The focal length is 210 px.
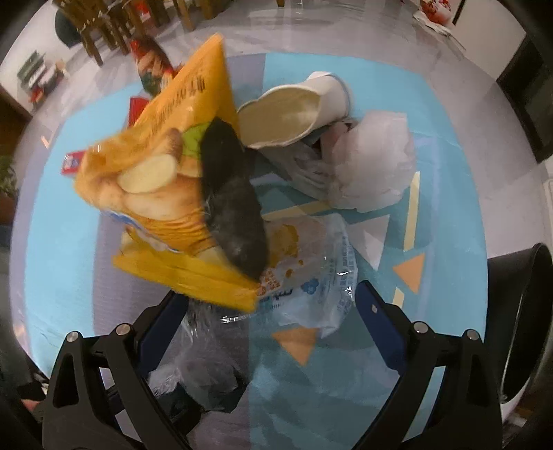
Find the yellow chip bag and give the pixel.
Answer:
[166, 193]

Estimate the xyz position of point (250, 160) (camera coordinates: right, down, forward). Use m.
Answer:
(-0.020, -0.052, 0.165)

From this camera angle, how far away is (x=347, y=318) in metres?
0.14

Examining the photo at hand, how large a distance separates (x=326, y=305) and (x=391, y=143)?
0.11 metres

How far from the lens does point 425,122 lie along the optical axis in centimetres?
17.3

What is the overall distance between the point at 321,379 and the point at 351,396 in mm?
33

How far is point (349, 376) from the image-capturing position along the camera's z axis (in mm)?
124

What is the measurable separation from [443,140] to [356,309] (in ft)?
0.67

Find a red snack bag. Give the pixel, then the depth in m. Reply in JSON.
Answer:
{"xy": [152, 61], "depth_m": 0.129}

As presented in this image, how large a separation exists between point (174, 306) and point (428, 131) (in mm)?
270

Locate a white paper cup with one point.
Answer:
(296, 110)

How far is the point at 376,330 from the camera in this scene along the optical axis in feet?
0.28

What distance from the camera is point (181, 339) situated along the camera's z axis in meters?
0.14

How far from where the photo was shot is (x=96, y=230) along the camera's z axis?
160 millimetres

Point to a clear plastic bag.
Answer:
[310, 276]

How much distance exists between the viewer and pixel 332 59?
0.657 feet

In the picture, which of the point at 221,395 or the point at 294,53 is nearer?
the point at 221,395

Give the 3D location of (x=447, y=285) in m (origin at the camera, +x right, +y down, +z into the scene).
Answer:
(0.151, 0.051, 0.135)

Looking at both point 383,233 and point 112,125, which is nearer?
point 383,233

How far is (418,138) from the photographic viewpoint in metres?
0.17

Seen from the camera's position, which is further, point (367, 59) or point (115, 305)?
point (367, 59)
